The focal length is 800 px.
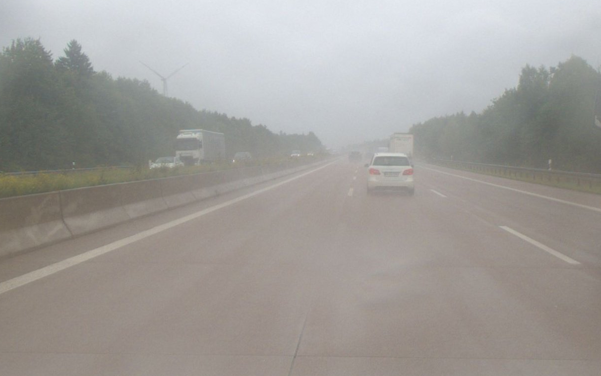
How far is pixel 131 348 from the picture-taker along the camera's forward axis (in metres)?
6.33

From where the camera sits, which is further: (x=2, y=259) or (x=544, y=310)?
(x=2, y=259)

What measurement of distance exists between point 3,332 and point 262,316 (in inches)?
89.7

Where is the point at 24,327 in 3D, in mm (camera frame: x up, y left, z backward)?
(-1158, 2417, -7287)

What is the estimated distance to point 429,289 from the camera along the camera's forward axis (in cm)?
891

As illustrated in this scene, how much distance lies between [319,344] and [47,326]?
96.0 inches

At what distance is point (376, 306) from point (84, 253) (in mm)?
5817

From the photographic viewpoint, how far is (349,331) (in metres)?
7.02

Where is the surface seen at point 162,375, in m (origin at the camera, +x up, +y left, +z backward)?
(-1.25, 0.96, -5.76)

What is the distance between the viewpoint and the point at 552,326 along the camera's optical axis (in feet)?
23.4

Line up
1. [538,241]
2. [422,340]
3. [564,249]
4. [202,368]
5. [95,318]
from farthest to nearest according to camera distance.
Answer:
[538,241], [564,249], [95,318], [422,340], [202,368]

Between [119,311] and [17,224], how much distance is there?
5.20 m

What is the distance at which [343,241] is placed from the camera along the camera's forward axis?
45.6ft

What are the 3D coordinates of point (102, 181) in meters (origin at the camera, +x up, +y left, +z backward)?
(0.14, 4.14, -17.17)

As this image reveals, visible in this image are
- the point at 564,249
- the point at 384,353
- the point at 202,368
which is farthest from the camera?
the point at 564,249

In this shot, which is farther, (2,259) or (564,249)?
(564,249)

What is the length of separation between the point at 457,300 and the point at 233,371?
11.6 feet

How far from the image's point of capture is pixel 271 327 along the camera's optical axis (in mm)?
7057

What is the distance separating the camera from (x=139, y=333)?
6.99m

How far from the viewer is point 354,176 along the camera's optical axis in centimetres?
2799

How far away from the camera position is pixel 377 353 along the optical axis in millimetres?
6214

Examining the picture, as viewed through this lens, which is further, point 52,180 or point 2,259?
point 52,180

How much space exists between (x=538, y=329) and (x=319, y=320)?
1.98 metres
